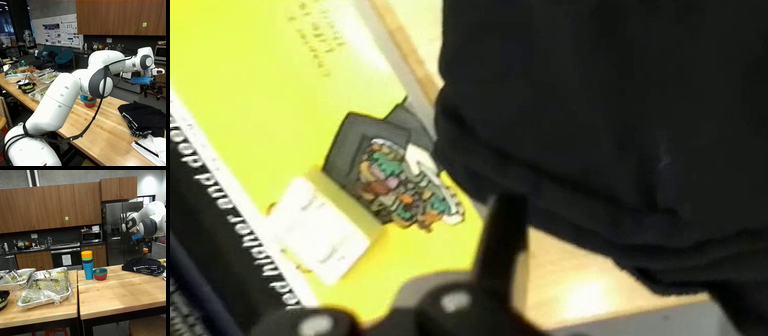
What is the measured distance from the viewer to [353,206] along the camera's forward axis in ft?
1.374

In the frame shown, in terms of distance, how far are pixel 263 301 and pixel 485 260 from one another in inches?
15.09

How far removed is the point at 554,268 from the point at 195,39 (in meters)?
0.216

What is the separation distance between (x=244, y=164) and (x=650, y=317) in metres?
0.233

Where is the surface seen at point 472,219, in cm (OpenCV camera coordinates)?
(0.3, 2.6, 39.2)

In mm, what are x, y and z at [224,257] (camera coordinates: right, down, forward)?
(-141, 52, 483)

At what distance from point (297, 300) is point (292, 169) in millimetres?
90

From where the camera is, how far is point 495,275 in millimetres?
126

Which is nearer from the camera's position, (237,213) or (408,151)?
(408,151)

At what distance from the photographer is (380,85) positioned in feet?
1.253

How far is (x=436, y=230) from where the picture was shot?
40.6cm

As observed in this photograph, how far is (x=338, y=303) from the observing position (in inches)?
18.06

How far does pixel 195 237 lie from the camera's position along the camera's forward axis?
48.1cm

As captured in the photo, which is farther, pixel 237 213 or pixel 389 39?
pixel 237 213

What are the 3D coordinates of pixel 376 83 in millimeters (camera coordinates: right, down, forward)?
(-44, -41, 382)

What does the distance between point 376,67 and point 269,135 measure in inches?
3.23

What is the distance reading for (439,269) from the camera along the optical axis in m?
0.418

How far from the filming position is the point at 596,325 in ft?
1.322

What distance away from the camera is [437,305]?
11.5 centimetres

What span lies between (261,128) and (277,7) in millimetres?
70
